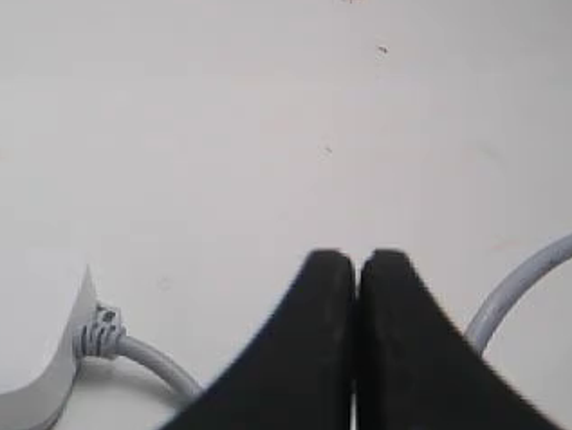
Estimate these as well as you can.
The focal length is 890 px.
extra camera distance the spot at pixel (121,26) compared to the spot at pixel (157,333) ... 18.4 cm
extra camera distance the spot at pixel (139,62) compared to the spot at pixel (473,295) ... 14.4 cm
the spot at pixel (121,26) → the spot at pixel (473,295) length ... 29.0 cm
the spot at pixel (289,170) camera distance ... 42.9 cm
